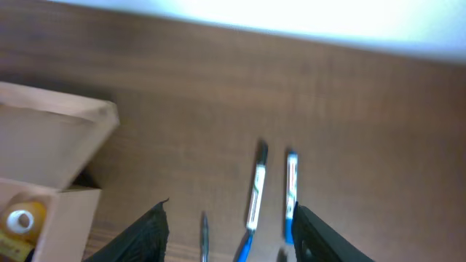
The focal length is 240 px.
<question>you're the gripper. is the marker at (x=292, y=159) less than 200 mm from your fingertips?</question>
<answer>no</answer>
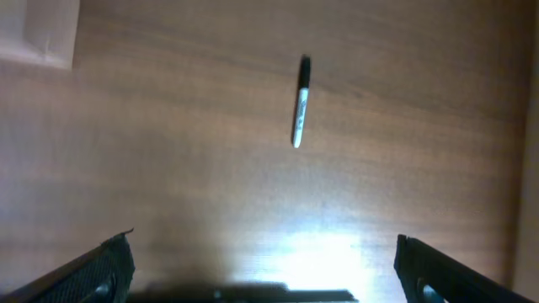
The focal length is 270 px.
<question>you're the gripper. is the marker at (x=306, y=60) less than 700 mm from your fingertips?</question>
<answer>yes</answer>
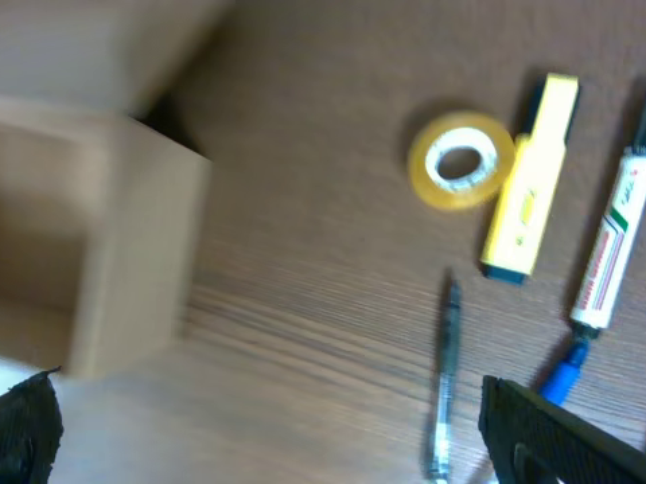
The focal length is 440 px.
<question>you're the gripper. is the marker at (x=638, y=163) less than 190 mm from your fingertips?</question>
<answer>no</answer>
